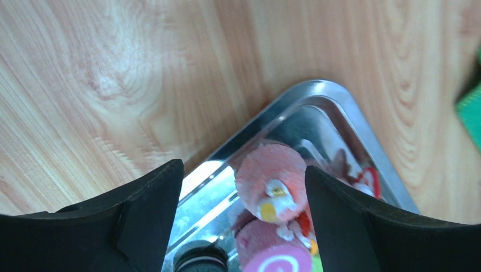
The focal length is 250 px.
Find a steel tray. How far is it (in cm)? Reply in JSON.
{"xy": [313, 120], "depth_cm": 18.3}
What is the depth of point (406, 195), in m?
0.217
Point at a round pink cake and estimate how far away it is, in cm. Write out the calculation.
Pixel: (269, 254)
Edge pixels: (236, 245), (303, 245)
Size in pixels = 303 - 236 = 67 px
True size ≈ 5.0 cm
Depth = focal length * true size / size in pixels = 250 * 5.0 / 67 = 18.7 cm
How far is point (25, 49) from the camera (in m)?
0.133
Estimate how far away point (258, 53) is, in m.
0.159
